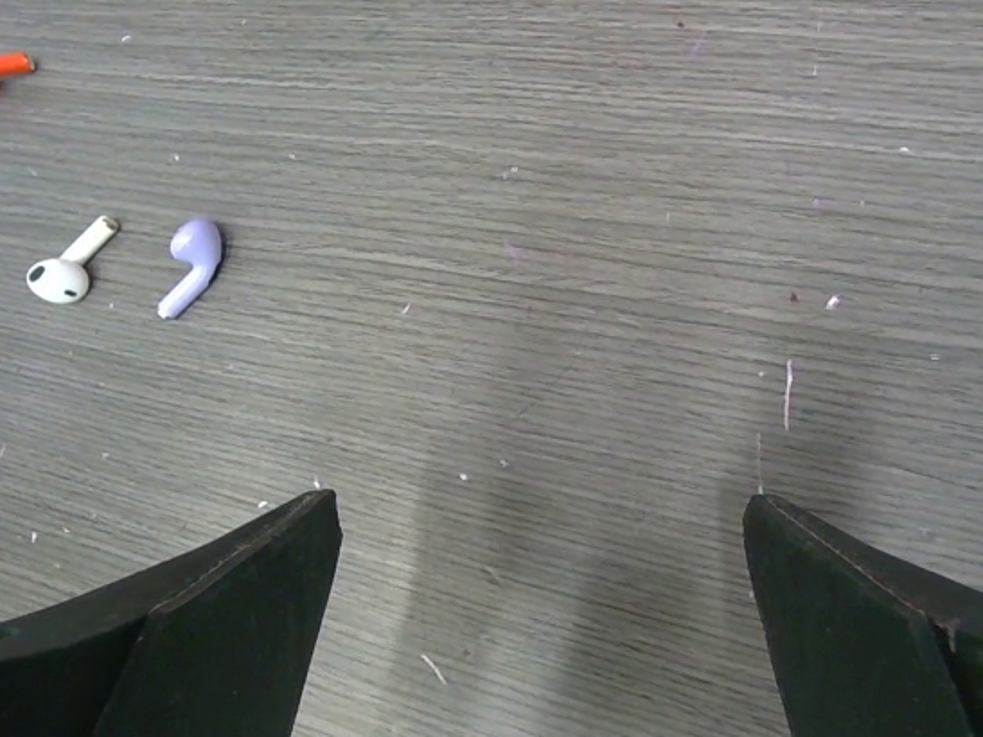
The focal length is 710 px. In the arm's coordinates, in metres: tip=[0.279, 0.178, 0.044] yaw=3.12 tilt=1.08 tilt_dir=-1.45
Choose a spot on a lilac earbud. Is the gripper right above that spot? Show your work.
Lilac earbud: pixel (196, 245)
Where the gripper would land: (573, 518)
Error right in the picture ≈ -0.112 m
Error up in the picture ≈ 0.083 m
Picture right, in the arm's axes = (cos(yaw), sin(yaw)) = (cos(3.12), sin(3.12)) = (-1.000, 0.022)
Picture up, in the arm's axes = (-sin(yaw), cos(yaw)) = (-0.022, -1.000)
Move = error right × picture right + error up × picture up = -0.112 × (-1.000, 0.022) + 0.083 × (-0.022, -1.000) = (0.110, -0.085) m
Target = tip + move = (0.279, 0.178) + (0.110, -0.085) = (0.389, 0.093) m
Distance to move = √(0.110² + (-0.085)²) = 0.139 m
Lined up (within 0.02 m)? 0.139 ≥ 0.02, so no
